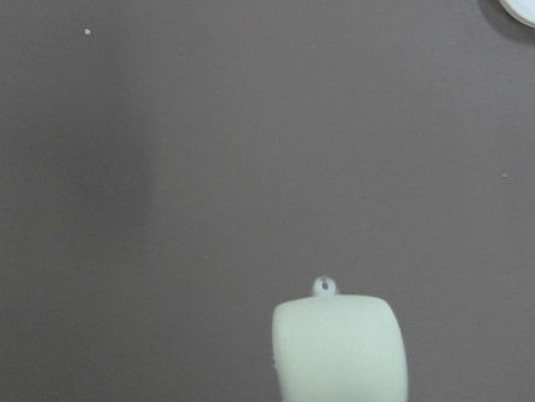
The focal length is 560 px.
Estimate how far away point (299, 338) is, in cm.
13.7
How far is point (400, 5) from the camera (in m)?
0.36
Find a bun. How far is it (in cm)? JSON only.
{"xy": [341, 359], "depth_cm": 13.3}
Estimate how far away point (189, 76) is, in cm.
33.3
